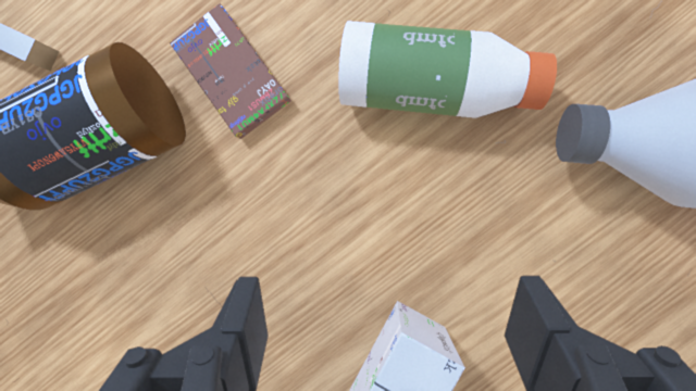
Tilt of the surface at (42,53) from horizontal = 90°
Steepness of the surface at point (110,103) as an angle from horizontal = 19°
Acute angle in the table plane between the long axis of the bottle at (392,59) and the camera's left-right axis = 7°
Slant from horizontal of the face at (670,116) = 33°
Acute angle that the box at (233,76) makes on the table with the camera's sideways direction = 54°
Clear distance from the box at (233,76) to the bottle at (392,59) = 3 cm
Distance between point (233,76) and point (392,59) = 10 cm
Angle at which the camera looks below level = 84°
